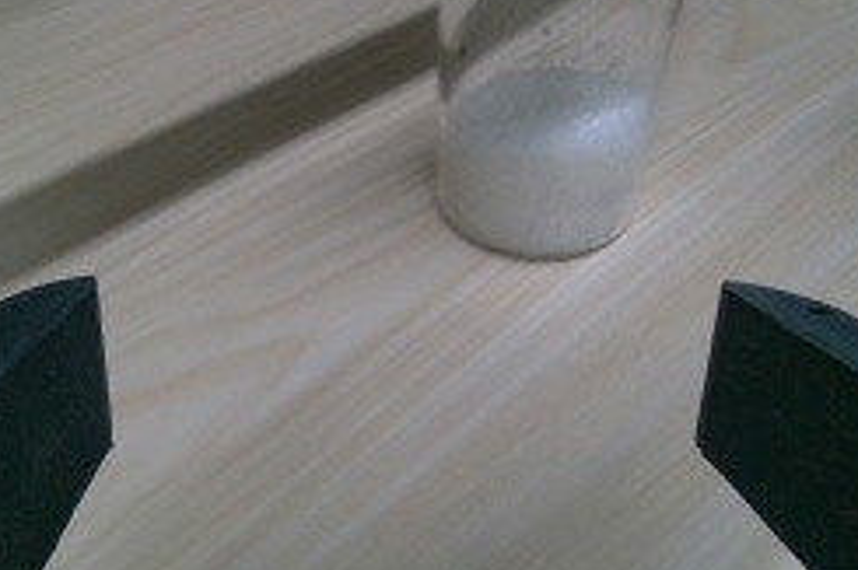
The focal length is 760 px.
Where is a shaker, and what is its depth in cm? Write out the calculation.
Pixel: (572, 75)
Edge pixels: (437, 40), (667, 67)
Size in the image = sqrt((667 - 437)**2 + (67 - 40)**2) = 232 px
Actual size ~ 7.1 cm
Distance = focal length * actual size / size in the image = 760 * 7.1 / 232 = 23.3 cm
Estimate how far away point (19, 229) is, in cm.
29.0
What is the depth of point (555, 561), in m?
0.18
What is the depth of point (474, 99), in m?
0.24
